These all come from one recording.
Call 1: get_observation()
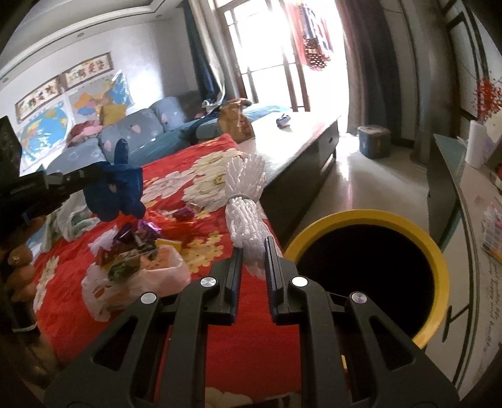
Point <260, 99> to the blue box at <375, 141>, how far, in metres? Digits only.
1.83
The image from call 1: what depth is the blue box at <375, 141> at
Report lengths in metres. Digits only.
1.35
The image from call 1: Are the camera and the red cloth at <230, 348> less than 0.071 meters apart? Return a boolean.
False
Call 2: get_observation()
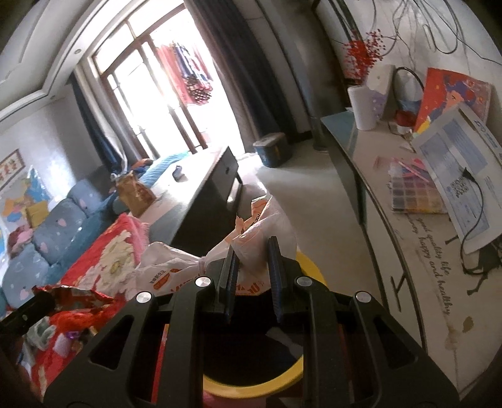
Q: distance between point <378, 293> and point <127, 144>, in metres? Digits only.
3.14
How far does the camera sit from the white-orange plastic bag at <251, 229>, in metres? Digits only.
0.11
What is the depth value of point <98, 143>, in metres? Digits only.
2.09
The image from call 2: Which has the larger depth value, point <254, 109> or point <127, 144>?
point <127, 144>
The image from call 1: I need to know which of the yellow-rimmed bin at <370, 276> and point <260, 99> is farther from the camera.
point <260, 99>
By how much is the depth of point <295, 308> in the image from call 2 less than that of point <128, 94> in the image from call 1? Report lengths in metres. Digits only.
2.17
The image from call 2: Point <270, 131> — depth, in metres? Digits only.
1.87
